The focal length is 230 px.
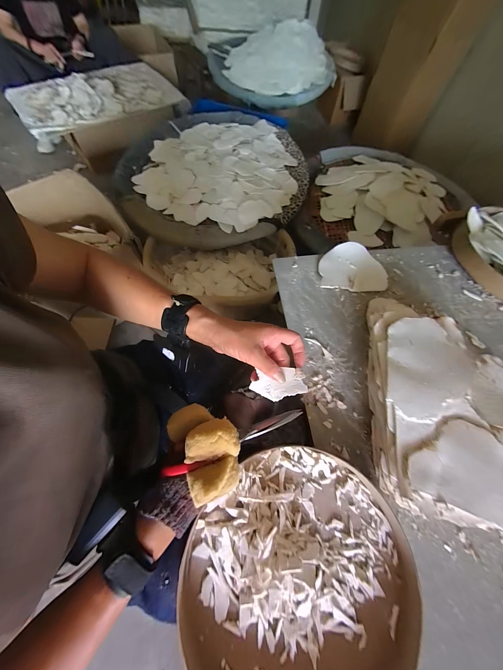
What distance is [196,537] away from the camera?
32.7 centimetres

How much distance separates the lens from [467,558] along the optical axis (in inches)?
13.16

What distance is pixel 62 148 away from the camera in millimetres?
1641

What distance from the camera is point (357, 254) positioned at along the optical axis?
53.4 centimetres

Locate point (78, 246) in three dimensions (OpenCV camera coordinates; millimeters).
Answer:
(-222, -113, 291)

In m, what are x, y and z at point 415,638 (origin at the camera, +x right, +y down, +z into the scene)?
(0.200, 0.372, 0.278)

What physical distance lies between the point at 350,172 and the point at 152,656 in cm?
179.0

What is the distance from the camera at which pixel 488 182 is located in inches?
58.19

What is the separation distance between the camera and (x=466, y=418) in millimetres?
322

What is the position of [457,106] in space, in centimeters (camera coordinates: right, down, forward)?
(116.9, -130.1, 129.2)

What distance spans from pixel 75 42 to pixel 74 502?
107.91 inches

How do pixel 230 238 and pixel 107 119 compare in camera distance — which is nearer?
pixel 230 238

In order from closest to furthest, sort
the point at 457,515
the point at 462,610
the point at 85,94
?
the point at 457,515, the point at 462,610, the point at 85,94

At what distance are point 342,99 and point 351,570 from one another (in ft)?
8.169

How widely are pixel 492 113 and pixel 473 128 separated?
0.083 metres

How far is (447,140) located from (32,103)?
2.550m

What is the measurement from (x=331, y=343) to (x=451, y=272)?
0.364 meters

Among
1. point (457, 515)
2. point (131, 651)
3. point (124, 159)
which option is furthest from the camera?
point (124, 159)

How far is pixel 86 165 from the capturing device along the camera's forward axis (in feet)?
5.261

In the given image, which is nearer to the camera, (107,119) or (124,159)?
(124,159)

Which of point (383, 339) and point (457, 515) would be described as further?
point (383, 339)

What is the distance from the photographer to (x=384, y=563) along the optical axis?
0.326m

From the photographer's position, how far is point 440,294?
0.514 metres
